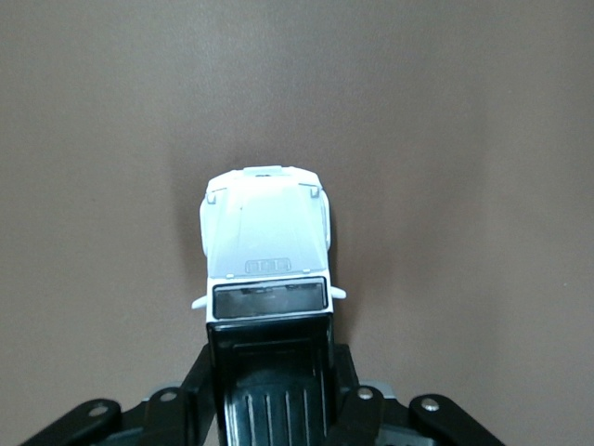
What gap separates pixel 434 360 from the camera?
172 millimetres

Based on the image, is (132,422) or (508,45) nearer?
(132,422)

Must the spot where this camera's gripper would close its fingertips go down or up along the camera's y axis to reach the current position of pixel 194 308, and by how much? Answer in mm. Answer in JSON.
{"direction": "up", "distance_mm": 27}

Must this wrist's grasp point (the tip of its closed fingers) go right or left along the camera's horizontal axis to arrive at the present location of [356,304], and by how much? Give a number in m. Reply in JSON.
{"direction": "right", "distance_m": 0.037}

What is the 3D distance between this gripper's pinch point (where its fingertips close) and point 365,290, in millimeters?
52

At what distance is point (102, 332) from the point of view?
0.169m

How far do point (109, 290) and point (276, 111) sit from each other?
0.112 metres

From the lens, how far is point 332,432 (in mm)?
90

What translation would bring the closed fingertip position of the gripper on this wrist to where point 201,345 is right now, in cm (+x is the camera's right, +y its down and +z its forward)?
(-3.6, -0.6, 0.6)

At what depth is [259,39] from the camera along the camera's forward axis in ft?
0.504

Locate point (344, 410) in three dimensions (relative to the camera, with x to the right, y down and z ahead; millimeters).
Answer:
(13, 53, 103)

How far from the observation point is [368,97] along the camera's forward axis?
0.157m

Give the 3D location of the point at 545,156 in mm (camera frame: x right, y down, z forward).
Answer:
(110, -32, 160)

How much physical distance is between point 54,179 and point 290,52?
0.392 feet

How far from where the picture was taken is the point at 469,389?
0.173 m

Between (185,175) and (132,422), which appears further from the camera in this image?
(185,175)

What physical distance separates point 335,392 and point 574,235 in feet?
0.434

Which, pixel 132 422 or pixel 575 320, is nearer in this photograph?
pixel 132 422

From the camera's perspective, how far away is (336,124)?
6.23 inches

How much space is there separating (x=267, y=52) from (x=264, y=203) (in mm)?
69

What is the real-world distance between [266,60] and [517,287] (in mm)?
154

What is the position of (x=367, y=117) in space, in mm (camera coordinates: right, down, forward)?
(30, -48, 158)

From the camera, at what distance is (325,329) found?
12.4 centimetres

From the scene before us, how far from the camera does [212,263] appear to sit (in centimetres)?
13.1

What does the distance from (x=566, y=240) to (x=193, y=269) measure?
0.568 ft
